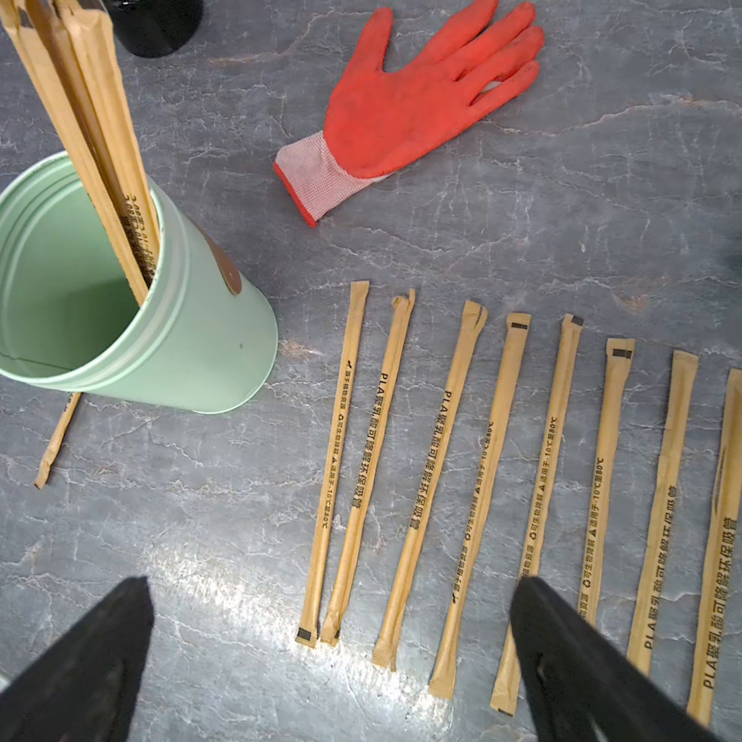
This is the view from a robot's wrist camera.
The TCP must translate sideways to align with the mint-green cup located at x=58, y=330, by 6 in to the left.
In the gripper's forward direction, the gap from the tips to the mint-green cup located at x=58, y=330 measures 6 in.
